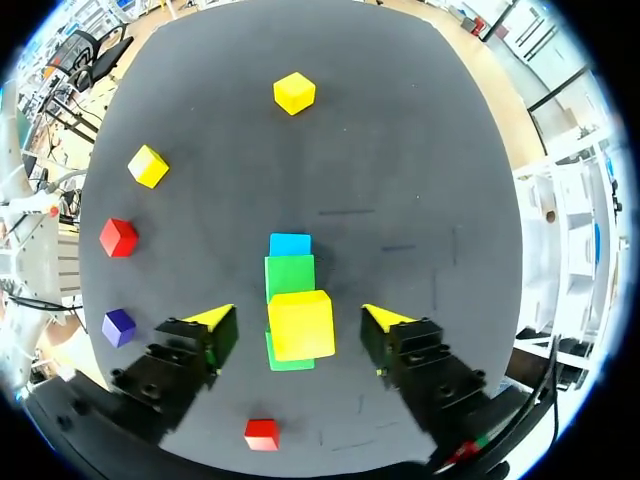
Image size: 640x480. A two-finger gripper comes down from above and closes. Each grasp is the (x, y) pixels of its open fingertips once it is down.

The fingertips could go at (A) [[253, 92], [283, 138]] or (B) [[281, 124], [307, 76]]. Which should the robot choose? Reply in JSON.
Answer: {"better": "B", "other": "misses"}

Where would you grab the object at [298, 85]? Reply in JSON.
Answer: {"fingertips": [[262, 90], [328, 103]]}

